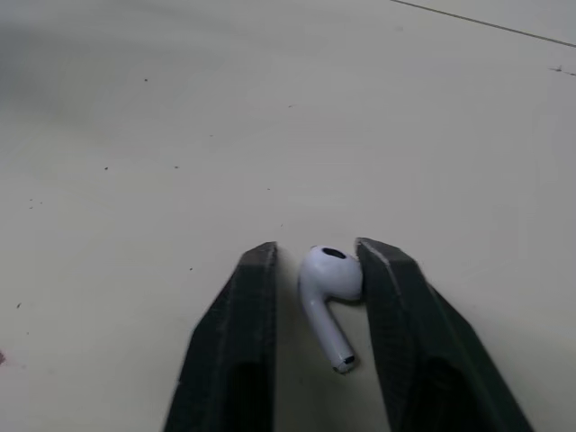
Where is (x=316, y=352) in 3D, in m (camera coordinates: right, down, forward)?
(0.007, 0.034, 0.088)

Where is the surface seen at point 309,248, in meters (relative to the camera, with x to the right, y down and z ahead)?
(0.006, 0.009, 0.103)

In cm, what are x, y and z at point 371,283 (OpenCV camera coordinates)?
(2.0, 1.5, 8.2)

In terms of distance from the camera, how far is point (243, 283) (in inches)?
2.84

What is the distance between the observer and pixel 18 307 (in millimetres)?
99

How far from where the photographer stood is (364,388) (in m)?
0.083

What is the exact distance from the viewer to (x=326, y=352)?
0.085 meters

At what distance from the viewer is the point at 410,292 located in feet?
0.222

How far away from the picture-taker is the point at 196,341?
0.211 ft

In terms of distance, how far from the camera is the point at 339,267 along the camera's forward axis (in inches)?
3.56

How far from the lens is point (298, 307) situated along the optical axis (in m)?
0.094

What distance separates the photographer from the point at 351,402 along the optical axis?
3.20 inches
